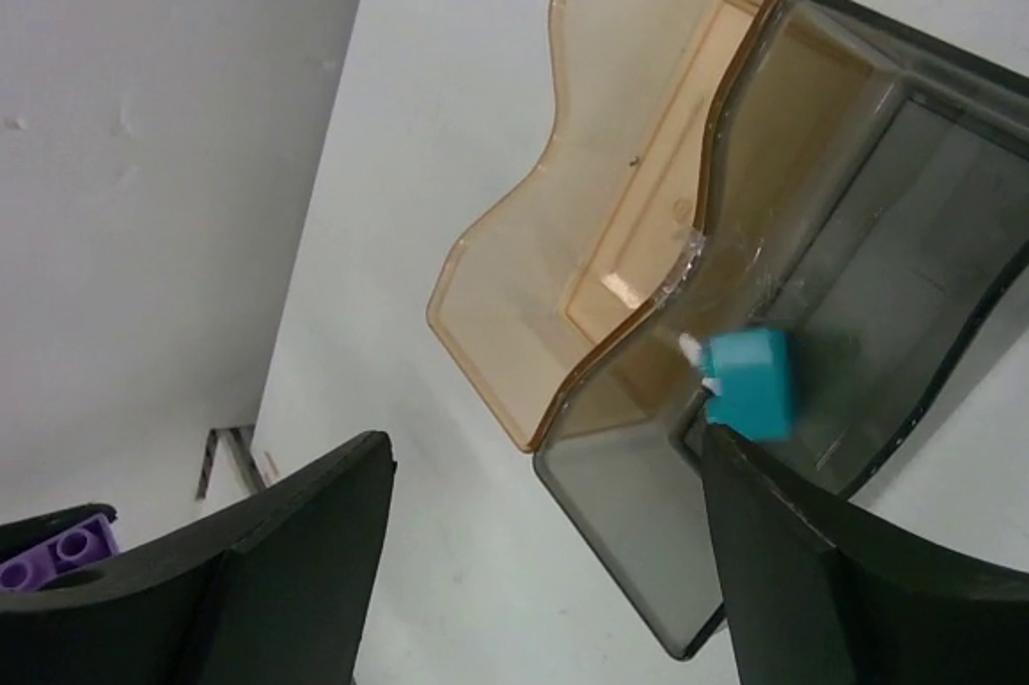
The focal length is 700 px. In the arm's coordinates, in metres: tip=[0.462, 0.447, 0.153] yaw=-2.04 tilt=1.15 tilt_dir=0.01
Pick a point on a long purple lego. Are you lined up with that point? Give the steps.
Long purple lego: pixel (89, 542)
Where the gripper would land if it went straight down: (777, 425)
Offset right in the image: about -0.138 m
Offset up in the image: about -0.032 m
Image right, in the arm's axes = (cos(yaw), sin(yaw)) = (cos(-2.04), sin(-2.04)) = (-0.452, -0.892)
Image up, in the arm's axes = (-sin(yaw), cos(yaw)) = (0.892, -0.452)
Move = offset right * image right + offset up * image up = -0.138 * (-0.452, -0.892) + (-0.032) * (0.892, -0.452) = (0.034, 0.138) m
Target = tip + move = (0.462, 0.447) + (0.034, 0.138) = (0.496, 0.585) m
Distance to move = sqrt(0.034^2 + 0.138^2) = 0.142 m
Lined up (within 0.02 m)? 0.142 >= 0.02, so no
